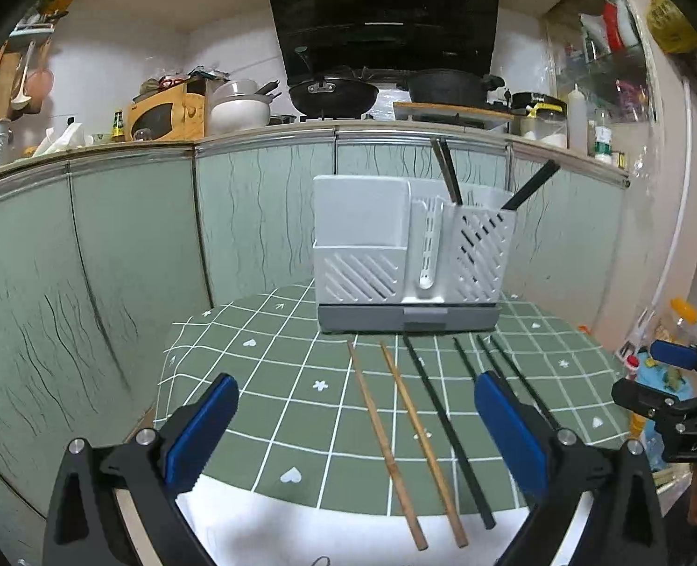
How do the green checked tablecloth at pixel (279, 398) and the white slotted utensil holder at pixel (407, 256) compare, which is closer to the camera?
The green checked tablecloth.
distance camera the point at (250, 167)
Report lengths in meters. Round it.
0.74 meters.
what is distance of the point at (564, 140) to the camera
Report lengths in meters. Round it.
0.58 meters.
